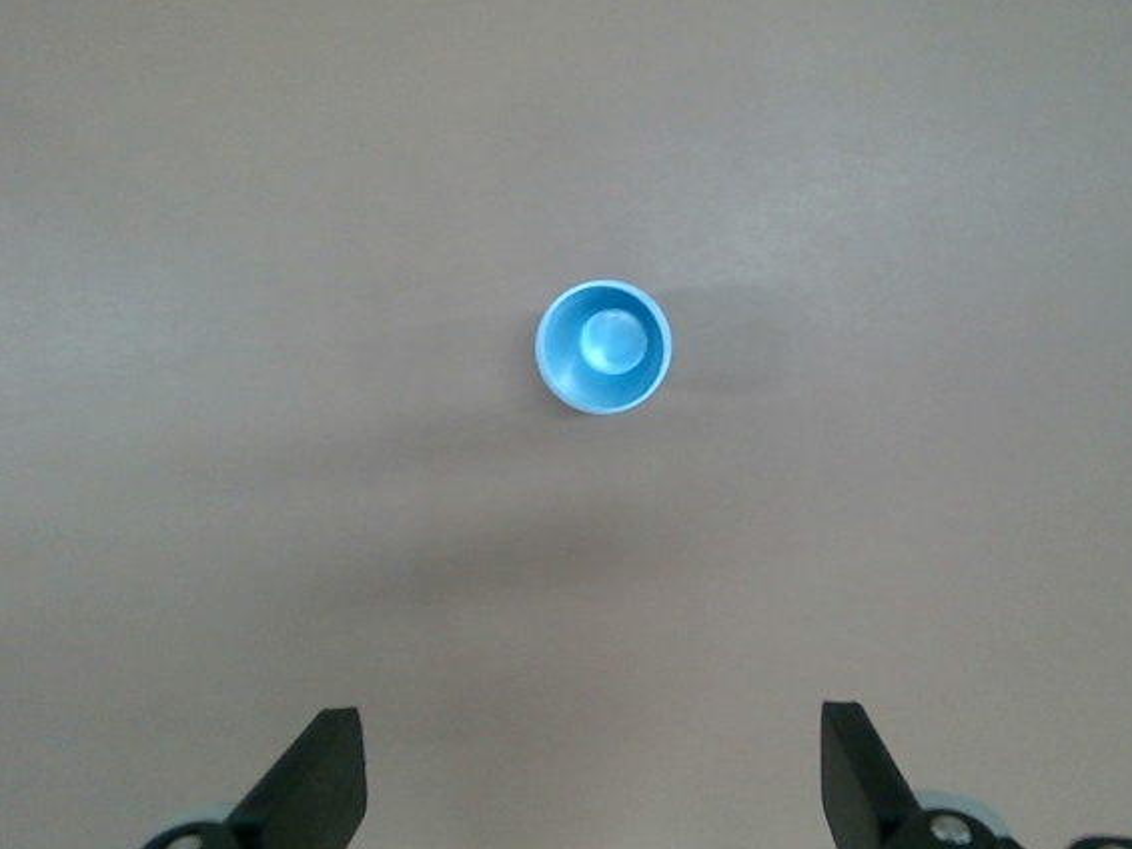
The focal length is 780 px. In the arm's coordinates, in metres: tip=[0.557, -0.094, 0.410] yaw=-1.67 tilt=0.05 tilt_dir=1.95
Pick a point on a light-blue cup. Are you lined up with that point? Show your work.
Light-blue cup: pixel (602, 333)
Going straight down, the gripper lands at: (650, 437)
Error right in the picture ≈ -0.033 m
Error up in the picture ≈ 0.078 m
Picture right, in the arm's axes = (cos(yaw), sin(yaw)) = (cos(-1.67), sin(-1.67)) = (-0.099, -0.995)
Picture up, in the arm's axes = (-sin(yaw), cos(yaw)) = (0.995, -0.099)
Move = error right * picture right + error up * picture up = -0.033 * (-0.099, -0.995) + 0.078 * (0.995, -0.099) = (0.081, 0.025) m
New position = tip + move = (0.557, -0.094) + (0.081, 0.025) = (0.638, -0.069) m
Length of the move = sqrt(0.081^2 + 0.025^2) = 0.085 m
Lined up (within 0.02 m)? 0.085 >= 0.02, so no
